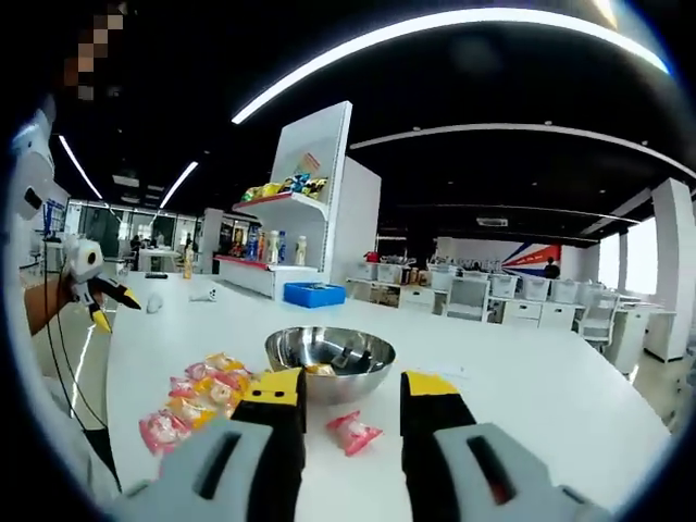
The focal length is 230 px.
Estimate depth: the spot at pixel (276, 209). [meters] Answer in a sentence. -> The camera is separated from the spot at pixel (276, 209) by 1.285 meters.
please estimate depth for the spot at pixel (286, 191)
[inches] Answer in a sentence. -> The distance from the camera to the spot at pixel (286, 191) is 43.1 inches.
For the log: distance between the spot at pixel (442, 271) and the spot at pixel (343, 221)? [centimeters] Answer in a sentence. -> The Euclidean distance from the spot at pixel (442, 271) to the spot at pixel (343, 221) measures 152.7 centimeters.
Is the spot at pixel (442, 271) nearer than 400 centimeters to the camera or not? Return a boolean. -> true
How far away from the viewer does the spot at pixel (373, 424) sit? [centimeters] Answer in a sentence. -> The distance from the camera to the spot at pixel (373, 424) is 26.0 centimeters.
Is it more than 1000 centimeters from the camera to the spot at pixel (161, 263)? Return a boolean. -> false
